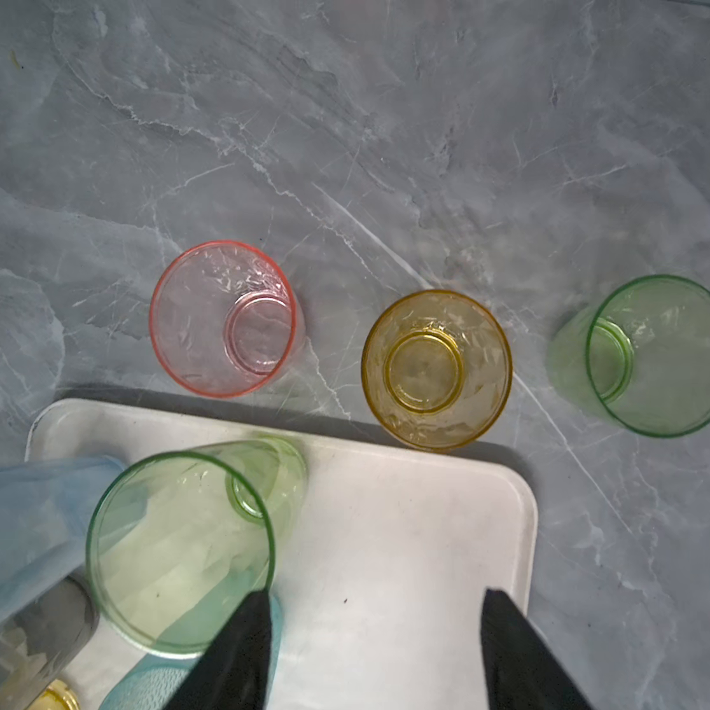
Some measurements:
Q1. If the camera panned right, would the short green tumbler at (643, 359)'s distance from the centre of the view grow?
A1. no

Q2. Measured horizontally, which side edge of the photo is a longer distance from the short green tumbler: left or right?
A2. left

